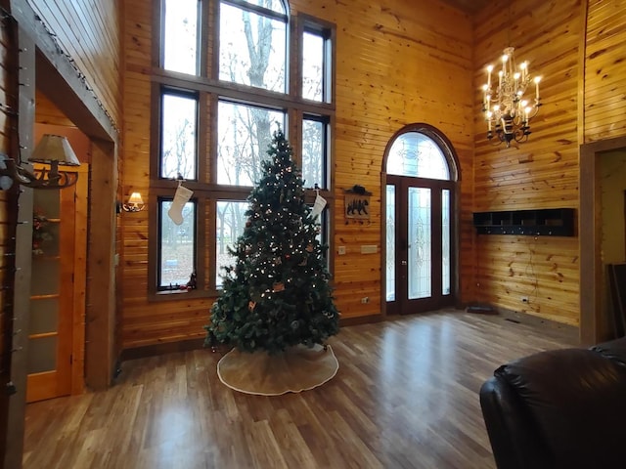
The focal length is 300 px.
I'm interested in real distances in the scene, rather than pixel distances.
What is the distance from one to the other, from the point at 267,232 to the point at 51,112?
2217 millimetres

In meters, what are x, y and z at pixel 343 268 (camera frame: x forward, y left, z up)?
(4.63, -0.47, -0.52)

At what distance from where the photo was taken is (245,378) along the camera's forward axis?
2898 mm

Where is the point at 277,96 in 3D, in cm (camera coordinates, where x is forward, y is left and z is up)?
(421, 50, 193)

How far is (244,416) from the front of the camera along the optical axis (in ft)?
7.76

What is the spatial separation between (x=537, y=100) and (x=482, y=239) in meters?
3.10

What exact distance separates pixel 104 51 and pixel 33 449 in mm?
3052

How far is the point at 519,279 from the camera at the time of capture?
4.97 meters

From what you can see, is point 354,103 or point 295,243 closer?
point 295,243

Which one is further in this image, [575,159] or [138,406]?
[575,159]

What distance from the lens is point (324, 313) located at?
3.18 meters

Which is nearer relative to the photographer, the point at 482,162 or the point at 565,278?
the point at 565,278

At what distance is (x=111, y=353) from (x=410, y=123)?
5.25m

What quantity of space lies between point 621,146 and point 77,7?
532 cm

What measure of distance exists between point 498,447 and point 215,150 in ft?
12.6

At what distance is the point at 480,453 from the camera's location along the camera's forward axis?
1.96 meters

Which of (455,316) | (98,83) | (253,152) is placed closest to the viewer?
(98,83)

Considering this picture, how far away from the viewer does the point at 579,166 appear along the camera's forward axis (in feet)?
13.2

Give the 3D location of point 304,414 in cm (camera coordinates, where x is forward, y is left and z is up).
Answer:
(239, 7, -143)

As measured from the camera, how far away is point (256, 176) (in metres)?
4.15

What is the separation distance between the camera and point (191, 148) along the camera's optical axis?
385cm

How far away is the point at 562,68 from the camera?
14.5 ft

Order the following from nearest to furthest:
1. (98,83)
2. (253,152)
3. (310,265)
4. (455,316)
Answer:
(98,83), (310,265), (253,152), (455,316)
